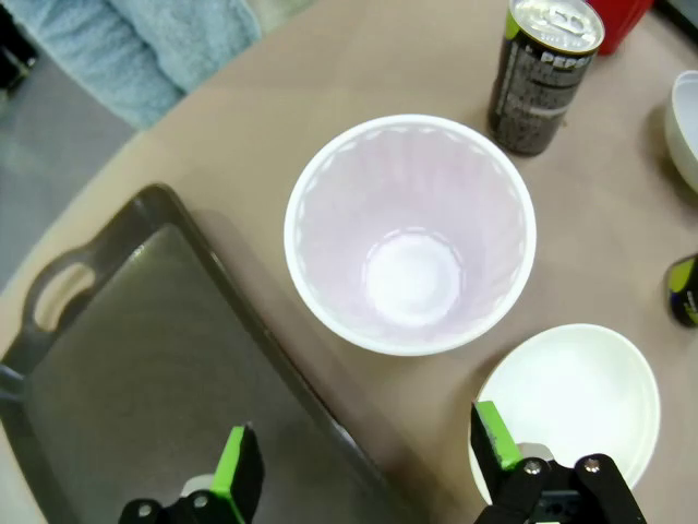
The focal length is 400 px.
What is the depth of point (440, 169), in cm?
17.9
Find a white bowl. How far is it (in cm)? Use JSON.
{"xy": [410, 224], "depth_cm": 24.5}
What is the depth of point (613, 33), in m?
0.230
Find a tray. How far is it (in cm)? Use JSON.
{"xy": [122, 401], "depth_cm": 25.5}
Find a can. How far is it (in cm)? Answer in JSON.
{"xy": [553, 37], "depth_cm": 14.5}
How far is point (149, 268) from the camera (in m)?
0.276
